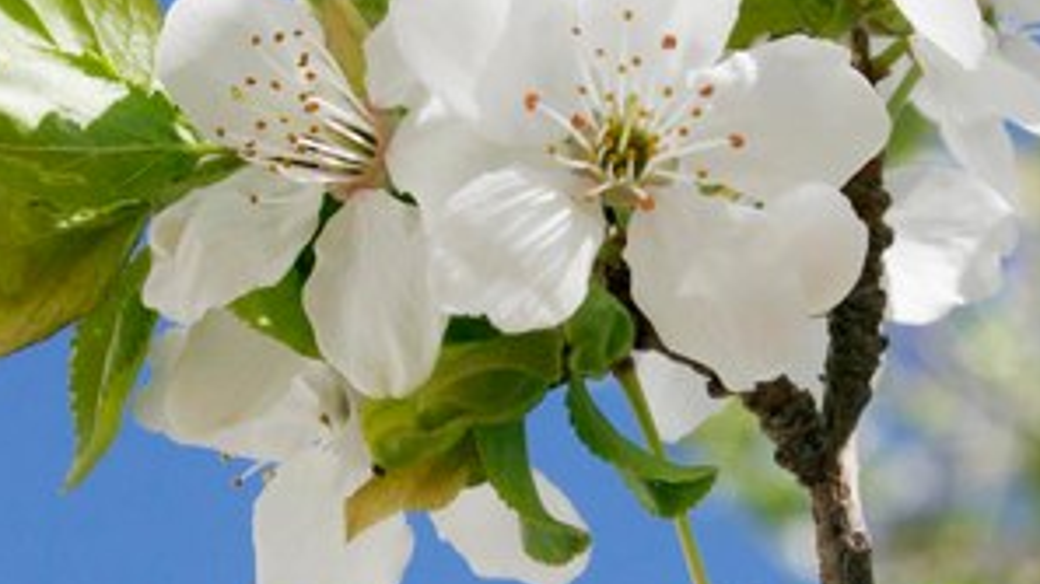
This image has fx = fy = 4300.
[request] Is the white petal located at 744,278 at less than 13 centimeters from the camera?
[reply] No.
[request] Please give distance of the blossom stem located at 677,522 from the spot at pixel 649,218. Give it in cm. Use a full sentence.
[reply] The spot at pixel 649,218 lies at a distance from the blossom stem located at 677,522 of about 1.9 centimeters.
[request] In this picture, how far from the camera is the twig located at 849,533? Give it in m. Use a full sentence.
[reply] The twig located at 849,533 lies at roughly 0.266 meters from the camera.
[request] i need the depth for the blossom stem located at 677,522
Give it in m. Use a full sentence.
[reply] The blossom stem located at 677,522 lies at roughly 0.265 meters from the camera.
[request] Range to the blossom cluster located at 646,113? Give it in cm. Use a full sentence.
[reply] Along the camera's viewing axis, the blossom cluster located at 646,113 is 25.9 centimeters out.
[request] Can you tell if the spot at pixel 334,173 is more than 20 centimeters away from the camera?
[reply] Yes.
